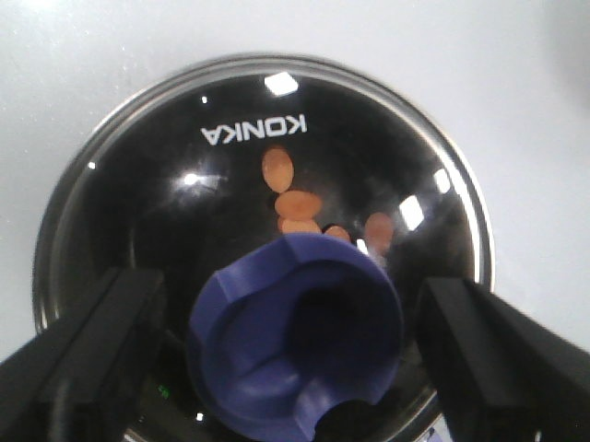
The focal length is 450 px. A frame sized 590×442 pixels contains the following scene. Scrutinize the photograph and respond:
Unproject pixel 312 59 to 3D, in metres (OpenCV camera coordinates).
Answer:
(0.006, -0.050, 0.158)

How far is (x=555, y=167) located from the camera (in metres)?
0.280

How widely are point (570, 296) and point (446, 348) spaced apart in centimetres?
24.7

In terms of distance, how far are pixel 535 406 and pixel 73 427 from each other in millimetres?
70

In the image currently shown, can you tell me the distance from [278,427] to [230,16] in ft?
0.649

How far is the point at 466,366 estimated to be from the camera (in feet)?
0.268

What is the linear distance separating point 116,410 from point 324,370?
2.42 inches

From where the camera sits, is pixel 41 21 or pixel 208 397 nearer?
pixel 208 397

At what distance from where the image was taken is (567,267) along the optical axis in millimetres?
288

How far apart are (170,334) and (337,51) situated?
0.170m

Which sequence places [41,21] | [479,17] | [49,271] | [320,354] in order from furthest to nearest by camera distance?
[479,17] > [41,21] > [49,271] > [320,354]

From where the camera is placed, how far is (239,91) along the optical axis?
6.05 inches

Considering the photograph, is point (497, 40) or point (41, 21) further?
point (497, 40)

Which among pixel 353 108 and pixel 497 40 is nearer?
pixel 353 108

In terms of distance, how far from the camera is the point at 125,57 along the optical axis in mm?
234

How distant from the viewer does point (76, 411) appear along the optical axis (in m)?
0.066

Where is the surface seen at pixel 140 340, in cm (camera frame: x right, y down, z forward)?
(-3.0, 2.7, 8.9)

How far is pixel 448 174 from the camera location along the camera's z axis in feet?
0.556

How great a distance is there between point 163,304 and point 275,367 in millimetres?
38

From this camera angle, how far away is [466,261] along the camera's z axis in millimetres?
175

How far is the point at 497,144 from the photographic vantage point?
10.73 inches

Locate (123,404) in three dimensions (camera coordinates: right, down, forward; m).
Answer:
(-0.030, 0.036, 0.081)

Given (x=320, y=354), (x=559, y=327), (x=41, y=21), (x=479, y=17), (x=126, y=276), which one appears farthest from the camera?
(x=559, y=327)
